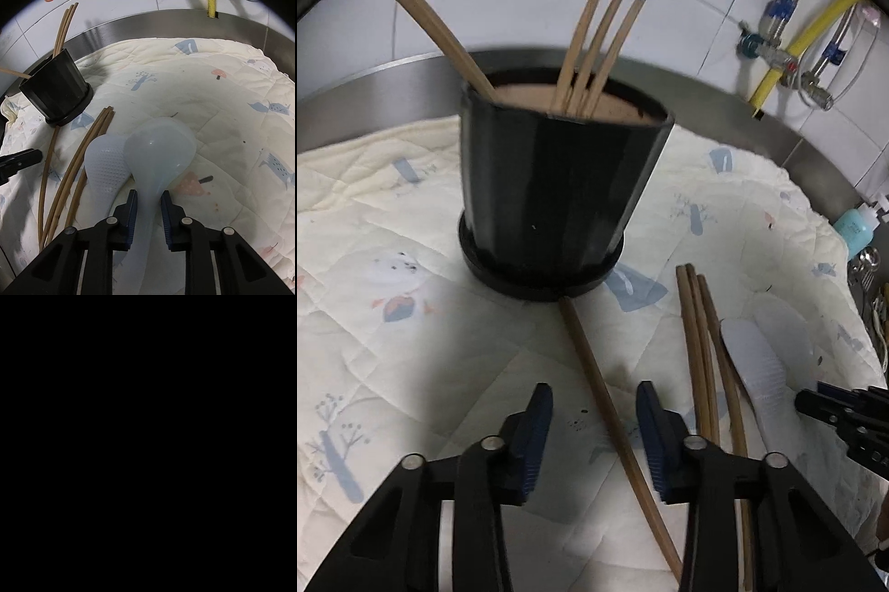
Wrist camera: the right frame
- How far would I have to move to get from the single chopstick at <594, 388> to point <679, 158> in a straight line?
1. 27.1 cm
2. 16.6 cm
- 1. 27.1 cm
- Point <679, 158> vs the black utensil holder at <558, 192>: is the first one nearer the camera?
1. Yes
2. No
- 2. No
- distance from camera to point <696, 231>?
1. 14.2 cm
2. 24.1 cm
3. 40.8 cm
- 2. 24.1 cm
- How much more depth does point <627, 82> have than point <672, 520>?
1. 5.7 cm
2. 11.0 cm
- 2. 11.0 cm
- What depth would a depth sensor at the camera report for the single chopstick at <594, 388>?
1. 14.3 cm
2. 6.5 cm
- 1. 14.3 cm
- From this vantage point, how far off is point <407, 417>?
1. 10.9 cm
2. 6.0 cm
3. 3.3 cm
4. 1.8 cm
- 1. 10.9 cm
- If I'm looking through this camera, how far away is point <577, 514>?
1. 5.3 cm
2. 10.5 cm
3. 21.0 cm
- 2. 10.5 cm
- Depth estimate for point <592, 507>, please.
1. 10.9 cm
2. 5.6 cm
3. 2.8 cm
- 1. 10.9 cm
